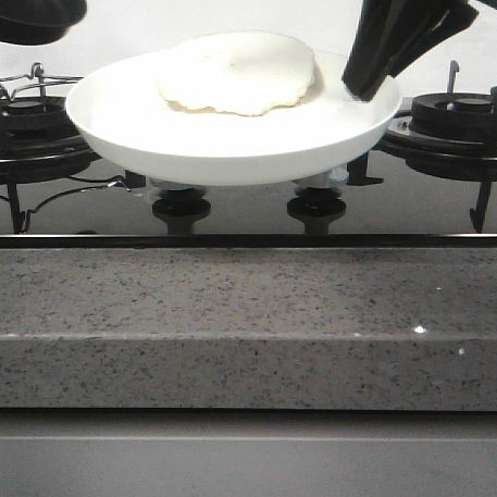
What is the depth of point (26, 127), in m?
0.478
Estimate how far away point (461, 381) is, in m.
0.237
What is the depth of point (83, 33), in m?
0.759
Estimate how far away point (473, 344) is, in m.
0.230
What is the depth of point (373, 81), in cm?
31.5
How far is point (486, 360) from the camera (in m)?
0.233
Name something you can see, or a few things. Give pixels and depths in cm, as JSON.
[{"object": "white round plate", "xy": [114, 102], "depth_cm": 33.9}, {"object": "fried egg", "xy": [224, 73], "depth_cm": 32.8}, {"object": "black glass gas cooktop", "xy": [405, 212], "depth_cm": 48.6}]
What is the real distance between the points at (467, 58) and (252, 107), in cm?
58.1
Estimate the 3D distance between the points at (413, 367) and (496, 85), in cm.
67.6
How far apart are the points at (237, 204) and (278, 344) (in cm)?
62.5
